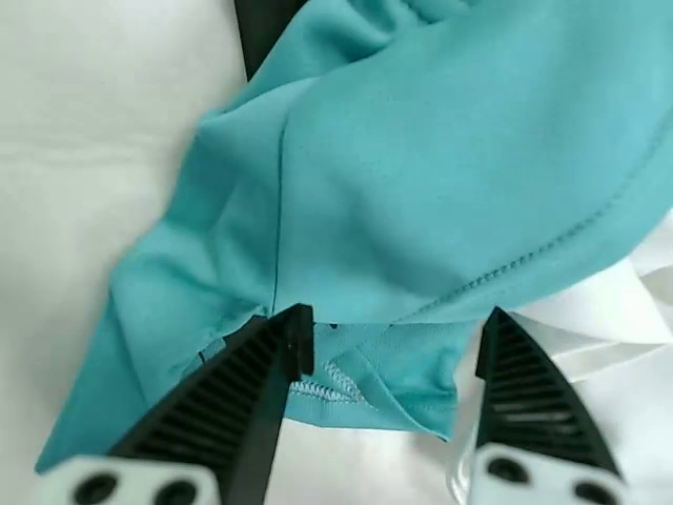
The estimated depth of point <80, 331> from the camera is 19.4cm.
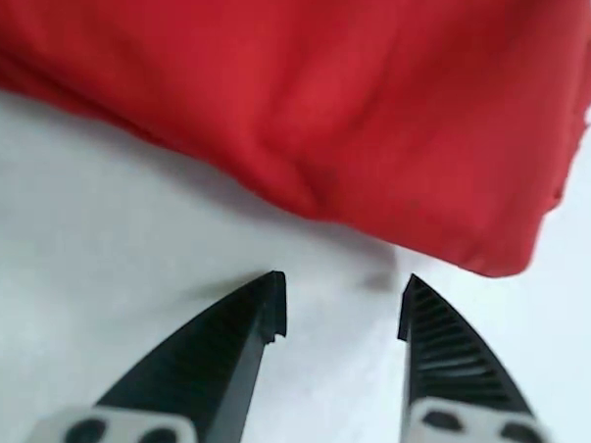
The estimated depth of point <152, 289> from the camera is 12.0cm.
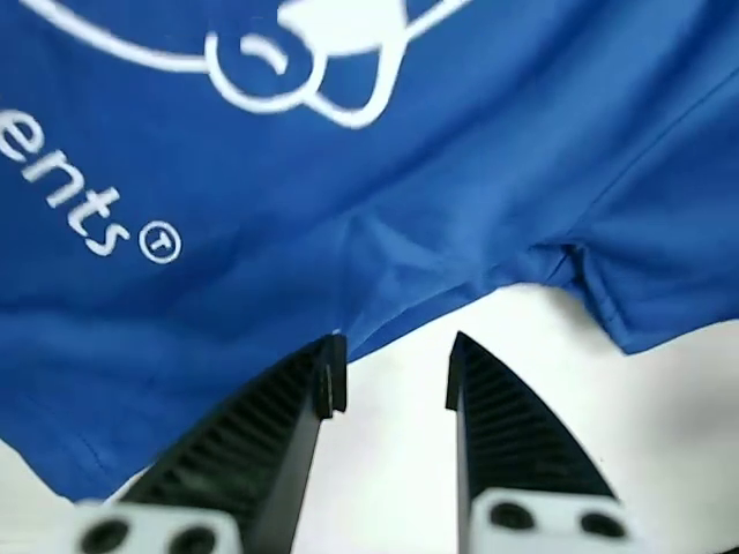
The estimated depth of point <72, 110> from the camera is 13.5cm.
